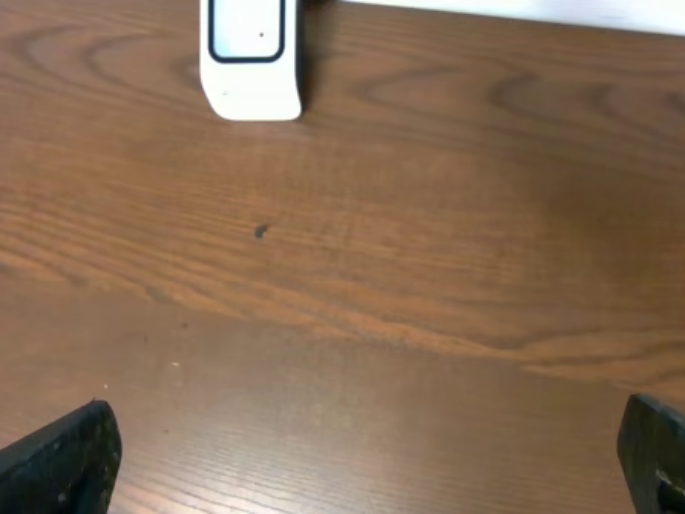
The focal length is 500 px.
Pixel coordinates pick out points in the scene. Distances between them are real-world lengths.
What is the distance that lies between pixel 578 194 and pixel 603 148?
53 mm

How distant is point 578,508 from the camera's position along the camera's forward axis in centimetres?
38.5

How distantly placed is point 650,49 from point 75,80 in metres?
0.598

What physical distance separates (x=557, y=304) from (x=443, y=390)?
4.90 inches

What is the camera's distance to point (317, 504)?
1.348ft

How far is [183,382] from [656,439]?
42.4 cm

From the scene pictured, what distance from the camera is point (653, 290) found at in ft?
1.378

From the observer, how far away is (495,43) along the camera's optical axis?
1.636 feet

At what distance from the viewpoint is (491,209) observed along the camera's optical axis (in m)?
0.456

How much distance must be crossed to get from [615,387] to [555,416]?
0.184 ft

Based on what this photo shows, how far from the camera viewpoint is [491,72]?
1.611ft

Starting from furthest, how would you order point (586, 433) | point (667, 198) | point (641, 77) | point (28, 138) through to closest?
point (28, 138)
point (641, 77)
point (667, 198)
point (586, 433)

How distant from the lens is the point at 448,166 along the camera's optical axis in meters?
0.472

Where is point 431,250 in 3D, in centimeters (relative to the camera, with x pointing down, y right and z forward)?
(-0.5, 8.2, 45.3)

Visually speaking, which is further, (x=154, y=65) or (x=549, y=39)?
(x=154, y=65)

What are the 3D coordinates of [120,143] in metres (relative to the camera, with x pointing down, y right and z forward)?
(-0.117, -0.230, 0.522)

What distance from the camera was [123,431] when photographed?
0.446 metres

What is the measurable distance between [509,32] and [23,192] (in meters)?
0.525

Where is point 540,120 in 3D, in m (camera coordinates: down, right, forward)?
(-0.131, 0.191, 0.472)

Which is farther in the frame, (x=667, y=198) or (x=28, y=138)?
(x=28, y=138)

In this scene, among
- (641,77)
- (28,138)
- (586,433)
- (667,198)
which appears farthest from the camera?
(28,138)

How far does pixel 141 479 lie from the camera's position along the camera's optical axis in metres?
0.434

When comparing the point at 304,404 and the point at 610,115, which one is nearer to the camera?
the point at 304,404
